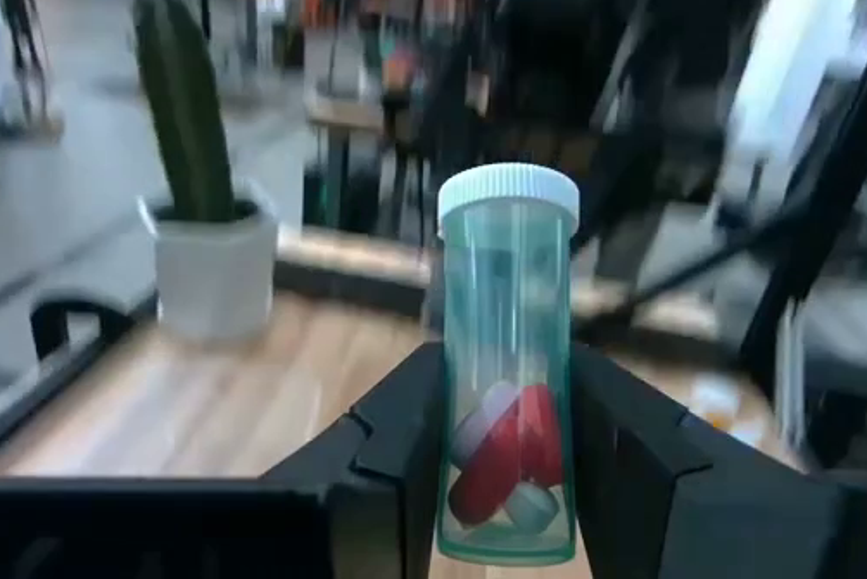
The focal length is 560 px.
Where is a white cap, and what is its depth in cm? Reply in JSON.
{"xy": [510, 180], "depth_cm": 9.7}
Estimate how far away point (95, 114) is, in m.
4.157
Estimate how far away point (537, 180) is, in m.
0.098
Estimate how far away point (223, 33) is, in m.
4.996
